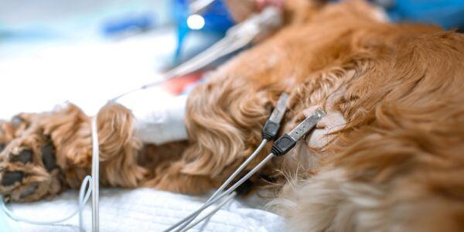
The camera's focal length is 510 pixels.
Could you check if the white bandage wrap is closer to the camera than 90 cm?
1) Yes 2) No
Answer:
1)
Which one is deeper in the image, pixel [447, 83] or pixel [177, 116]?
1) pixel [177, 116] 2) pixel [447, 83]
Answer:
1)
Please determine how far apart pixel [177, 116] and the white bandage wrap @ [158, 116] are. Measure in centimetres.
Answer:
2.0 cm
